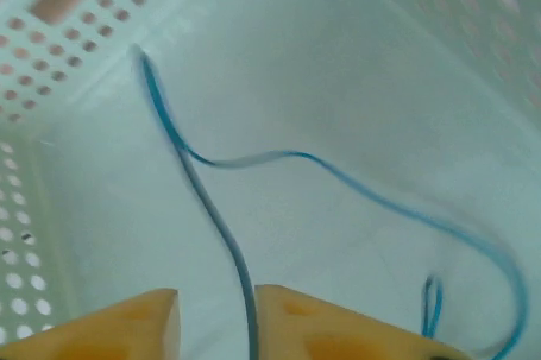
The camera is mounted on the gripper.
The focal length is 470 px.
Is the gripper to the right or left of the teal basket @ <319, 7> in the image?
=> left
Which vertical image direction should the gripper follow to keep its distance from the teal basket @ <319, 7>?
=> down
